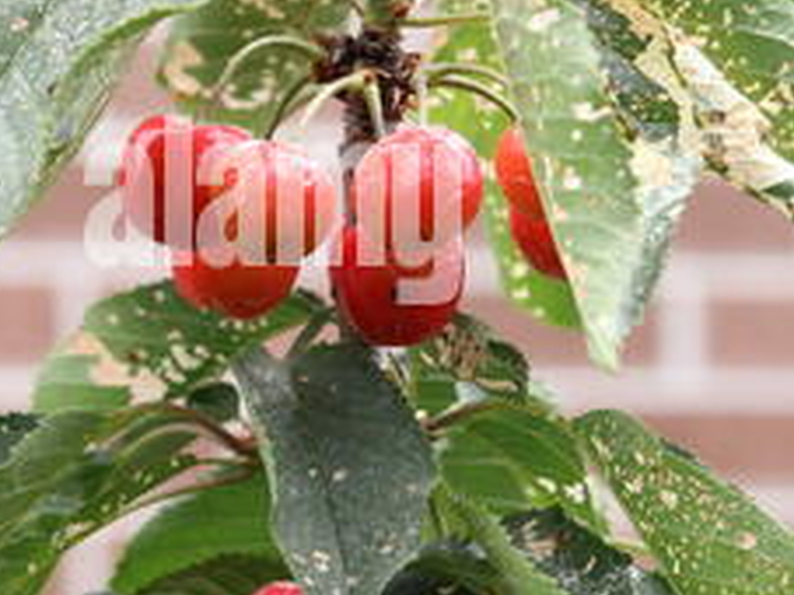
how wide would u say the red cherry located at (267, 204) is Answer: 2.3 cm
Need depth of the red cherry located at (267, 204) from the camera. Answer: 64.3 cm
